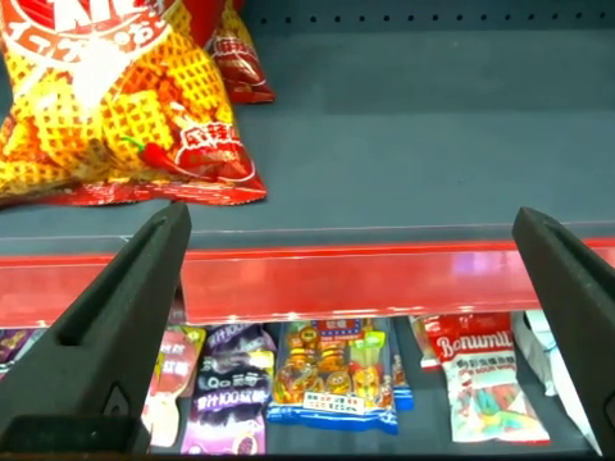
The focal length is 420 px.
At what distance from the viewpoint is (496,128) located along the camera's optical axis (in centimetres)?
30.5

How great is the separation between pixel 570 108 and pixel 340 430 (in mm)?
399

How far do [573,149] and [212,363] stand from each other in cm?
44.9

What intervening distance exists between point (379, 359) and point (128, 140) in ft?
1.36

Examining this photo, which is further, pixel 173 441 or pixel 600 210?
pixel 173 441

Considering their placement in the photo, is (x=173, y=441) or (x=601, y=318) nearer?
(x=601, y=318)

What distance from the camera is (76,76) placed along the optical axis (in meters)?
0.20

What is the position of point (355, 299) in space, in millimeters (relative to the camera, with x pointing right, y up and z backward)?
(25, -36, -220)

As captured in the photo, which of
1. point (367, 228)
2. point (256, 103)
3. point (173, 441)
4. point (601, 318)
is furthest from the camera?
point (173, 441)

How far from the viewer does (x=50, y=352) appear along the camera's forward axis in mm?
74

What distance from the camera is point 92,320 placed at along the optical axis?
83 millimetres

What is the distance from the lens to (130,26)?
20.8 cm

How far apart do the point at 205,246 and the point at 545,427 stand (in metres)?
0.47

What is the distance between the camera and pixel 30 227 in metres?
0.23

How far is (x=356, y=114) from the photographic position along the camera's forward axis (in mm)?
314

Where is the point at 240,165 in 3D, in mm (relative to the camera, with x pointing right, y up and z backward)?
(-36, 35, -226)

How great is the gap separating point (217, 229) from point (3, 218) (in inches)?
4.75

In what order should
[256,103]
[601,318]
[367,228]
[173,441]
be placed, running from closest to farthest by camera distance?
[601,318] → [367,228] → [256,103] → [173,441]

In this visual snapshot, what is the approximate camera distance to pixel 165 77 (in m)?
0.21

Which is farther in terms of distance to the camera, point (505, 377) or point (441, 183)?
point (505, 377)

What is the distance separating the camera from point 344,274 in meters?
0.22

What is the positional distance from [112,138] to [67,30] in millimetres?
57

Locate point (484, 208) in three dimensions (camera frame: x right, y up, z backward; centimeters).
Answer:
(10.4, 1.3, -24.1)
